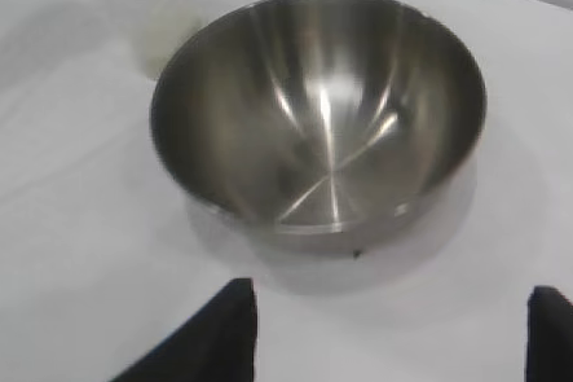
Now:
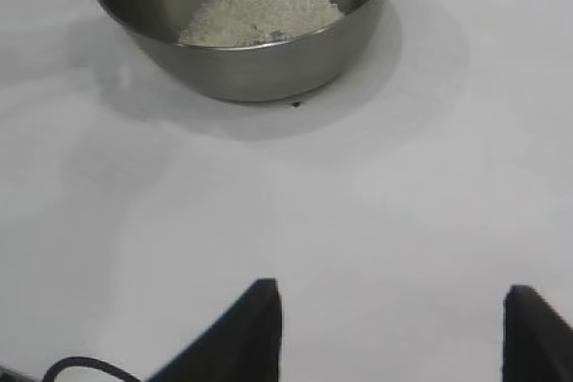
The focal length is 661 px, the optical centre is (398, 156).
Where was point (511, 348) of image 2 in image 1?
on the gripper
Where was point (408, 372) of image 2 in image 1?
out of view
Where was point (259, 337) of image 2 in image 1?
on the gripper
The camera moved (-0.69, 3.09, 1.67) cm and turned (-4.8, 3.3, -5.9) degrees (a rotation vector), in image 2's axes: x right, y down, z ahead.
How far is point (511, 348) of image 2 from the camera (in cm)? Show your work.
Match in image 1: it moves with the camera, so can't triangulate
Estimated depth ≈ 11.2 cm
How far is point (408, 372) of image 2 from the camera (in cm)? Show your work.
Match in image 1: out of view, so can't triangulate
Estimated depth ≈ 34.8 cm
